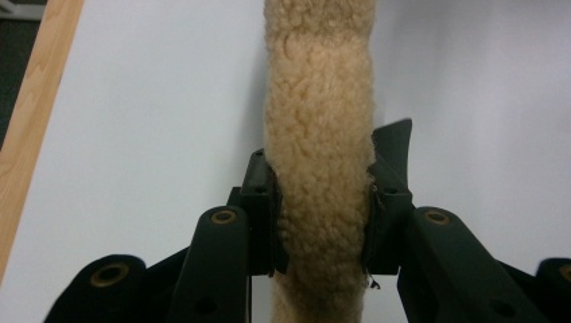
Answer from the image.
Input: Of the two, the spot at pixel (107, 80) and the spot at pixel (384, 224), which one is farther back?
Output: The spot at pixel (107, 80).
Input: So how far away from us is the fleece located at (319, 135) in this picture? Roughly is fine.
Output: 81 millimetres.
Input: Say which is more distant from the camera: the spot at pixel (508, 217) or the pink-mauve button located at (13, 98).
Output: Not in the image.
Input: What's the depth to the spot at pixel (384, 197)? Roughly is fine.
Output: 77 millimetres.
